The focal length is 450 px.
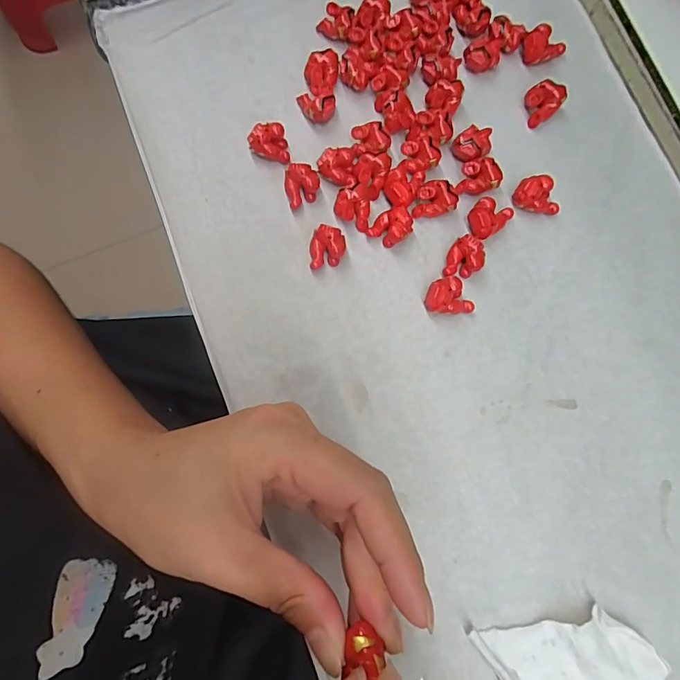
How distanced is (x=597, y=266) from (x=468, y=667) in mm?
202

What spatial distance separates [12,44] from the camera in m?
1.136

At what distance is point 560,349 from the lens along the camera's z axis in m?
0.230

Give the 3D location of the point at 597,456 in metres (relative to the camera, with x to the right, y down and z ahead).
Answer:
(0.124, 0.056, 0.218)

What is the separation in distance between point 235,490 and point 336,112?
0.693ft

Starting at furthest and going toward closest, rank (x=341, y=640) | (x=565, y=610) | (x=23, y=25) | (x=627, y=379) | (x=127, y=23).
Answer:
(x=23, y=25) > (x=127, y=23) > (x=627, y=379) > (x=565, y=610) > (x=341, y=640)

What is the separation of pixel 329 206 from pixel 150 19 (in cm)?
15.4

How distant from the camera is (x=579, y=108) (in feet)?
0.834

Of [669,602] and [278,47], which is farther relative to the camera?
[278,47]

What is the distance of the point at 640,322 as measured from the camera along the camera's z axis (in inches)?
9.11

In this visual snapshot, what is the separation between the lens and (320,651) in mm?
138

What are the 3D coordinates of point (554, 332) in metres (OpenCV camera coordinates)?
(0.110, -0.004, 0.231)

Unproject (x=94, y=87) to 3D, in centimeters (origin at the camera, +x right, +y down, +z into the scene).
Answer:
(-64.1, -65.9, 117.7)

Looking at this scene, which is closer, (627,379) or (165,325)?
(627,379)

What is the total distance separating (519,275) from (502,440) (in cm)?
8.5

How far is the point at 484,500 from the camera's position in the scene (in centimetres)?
21.4

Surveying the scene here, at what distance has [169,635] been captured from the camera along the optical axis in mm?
211

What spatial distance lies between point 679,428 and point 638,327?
5.2 cm

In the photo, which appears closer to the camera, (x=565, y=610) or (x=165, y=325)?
(x=565, y=610)

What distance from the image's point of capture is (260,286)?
232 mm

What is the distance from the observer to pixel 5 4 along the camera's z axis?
3.503 ft

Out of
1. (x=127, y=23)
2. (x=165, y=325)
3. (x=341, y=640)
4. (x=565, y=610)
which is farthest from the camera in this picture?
(x=165, y=325)

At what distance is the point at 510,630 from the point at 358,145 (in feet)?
0.810
